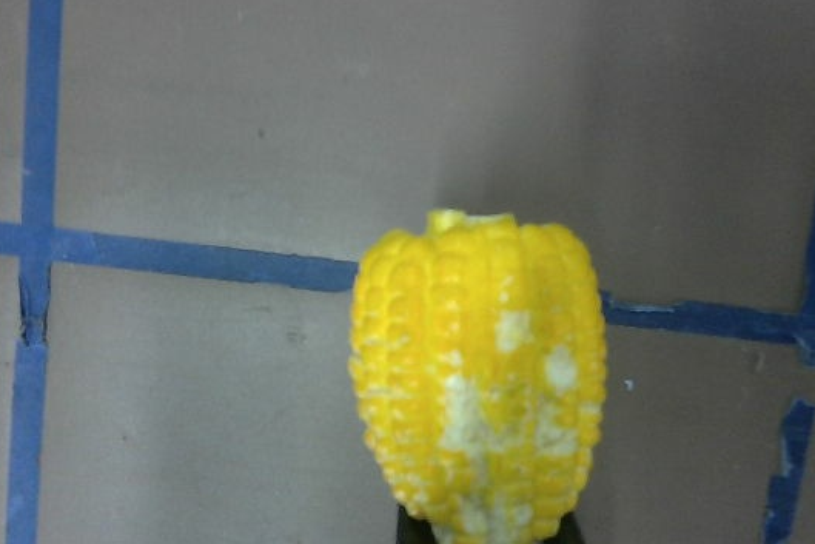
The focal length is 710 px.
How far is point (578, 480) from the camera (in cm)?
13.9
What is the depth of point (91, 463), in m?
0.226
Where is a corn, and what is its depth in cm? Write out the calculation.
Location: (476, 364)
Edge pixels: (367, 427), (596, 427)
Apparent size = 596 - 367 = 229 px
Actual size ≈ 4.5 cm
Depth = focal length · actual size / apparent size = 710 · 4.5 / 229 = 14.0 cm
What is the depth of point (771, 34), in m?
0.208
